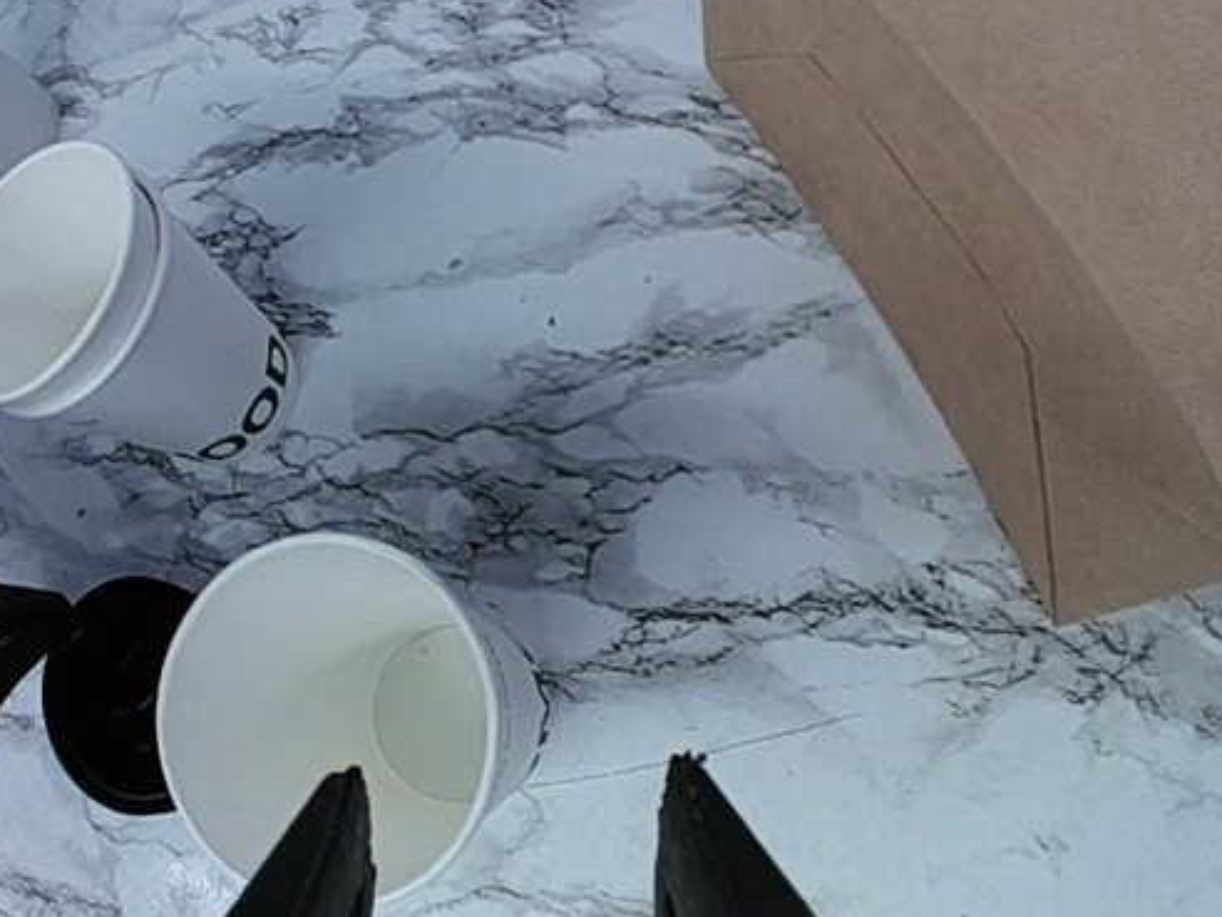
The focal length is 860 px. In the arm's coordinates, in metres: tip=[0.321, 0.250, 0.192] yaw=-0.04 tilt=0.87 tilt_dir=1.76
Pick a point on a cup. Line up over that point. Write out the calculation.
Cup: pixel (36, 289)
Where the gripper would land: (656, 741)
Gap right in the picture ≈ -0.189 m
Gap up in the picture ≈ 0.141 m
Picture right, in the arm's axes = (cos(yaw), sin(yaw)) = (cos(-0.04), sin(-0.04)) = (0.999, -0.040)
Picture up, in the arm's axes = (-sin(yaw), cos(yaw)) = (0.040, 0.999)
Move = gap right × picture right + gap up × picture up = -0.189 × (0.999, -0.040) + 0.141 × (0.040, 0.999) = (-0.183, 0.148) m
Goal = tip + move = (0.321, 0.250) + (-0.183, 0.148) = (0.138, 0.398) m
Distance to move = √((-0.183)² + 0.148²) = 0.235 m
Lined up already (within 0.02 m)? 0.235 ≥ 0.02, so no
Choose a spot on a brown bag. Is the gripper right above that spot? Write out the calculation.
Brown bag: pixel (1012, 16)
Where the gripper would land: (656, 741)
Gap right in the picture ≈ 0.119 m
Gap up in the picture ≈ 0.164 m
Picture right, in the arm's axes = (cos(yaw), sin(yaw)) = (cos(-0.04), sin(-0.04)) = (0.999, -0.040)
Picture up, in the arm's axes = (-sin(yaw), cos(yaw)) = (0.040, 0.999)
Move = gap right × picture right + gap up × picture up = 0.119 × (0.999, -0.040) + 0.164 × (0.040, 0.999) = (0.125, 0.159) m
Goal = tip + move = (0.321, 0.250) + (0.125, 0.159) = (0.446, 0.409) m
Distance to move = √(0.125² + 0.159²) = 0.202 m
Lined up (within 0.02 m)? 0.202 ≥ 0.02, so no
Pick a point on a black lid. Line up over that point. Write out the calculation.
Black lid: pixel (103, 674)
Where the gripper would land: (656, 741)
Gap right in the picture ≈ -0.207 m
Gap up in the picture ≈ 0.018 m
Picture right, in the arm's axes = (cos(yaw), sin(yaw)) = (cos(-0.04), sin(-0.04)) = (0.999, -0.040)
Picture up, in the arm's axes = (-sin(yaw), cos(yaw)) = (0.040, 0.999)
Move = gap right × picture right + gap up × picture up = -0.207 × (0.999, -0.040) + 0.018 × (0.040, 0.999) = (-0.206, 0.026) m
Goal = tip + move = (0.321, 0.250) + (-0.206, 0.026) = (0.115, 0.276) m
Distance to move = √((-0.206)² + 0.026²) = 0.208 m
Lined up already (within 0.02 m)? 0.208 ≥ 0.02, so no
